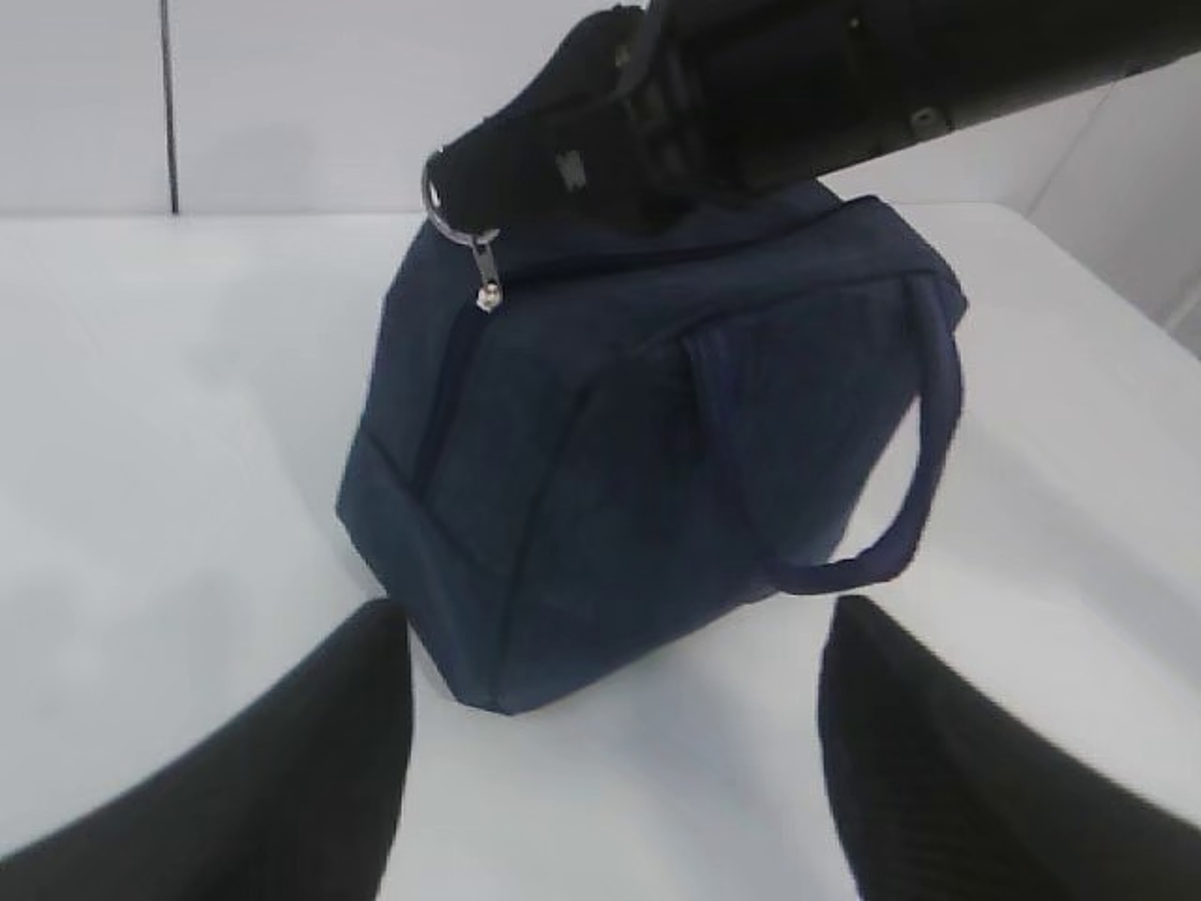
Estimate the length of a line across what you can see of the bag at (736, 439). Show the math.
Real span ≈ 22.1 cm
Edges: (344, 481), (958, 416)
Span in the image = √((958 - 344)² + (481 - 416)²) = 617 px
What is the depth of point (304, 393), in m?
0.450
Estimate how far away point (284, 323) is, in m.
0.481
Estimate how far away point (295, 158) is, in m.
0.545
